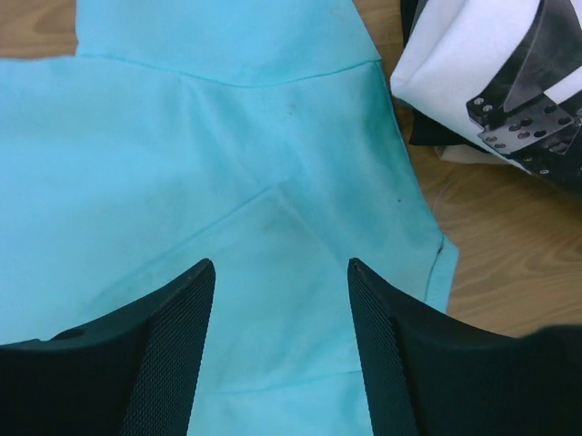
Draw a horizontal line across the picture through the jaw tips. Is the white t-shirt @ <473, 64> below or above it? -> Above
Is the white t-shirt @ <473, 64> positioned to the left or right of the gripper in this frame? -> Right
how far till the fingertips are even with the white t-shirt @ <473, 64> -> 0.053 meters
